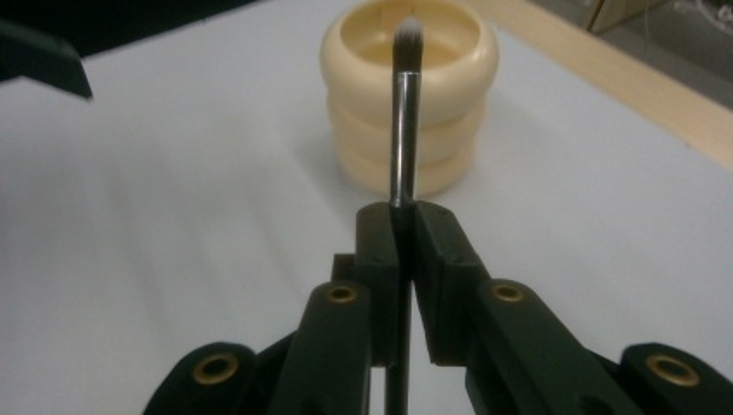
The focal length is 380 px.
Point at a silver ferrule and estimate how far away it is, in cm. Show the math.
Pixel: (405, 83)
Edge pixels: (401, 206), (406, 73)
Apparent span = √((406 − 401)² + (206 − 73)²) = 133 px
Physical span ≈ 3.0 cm
Distance = focal length × physical span / apparent span = 380 × 3.0 / 133 = 8.6 cm
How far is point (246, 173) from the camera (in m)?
0.28
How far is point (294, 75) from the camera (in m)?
0.35
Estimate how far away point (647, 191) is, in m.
0.26
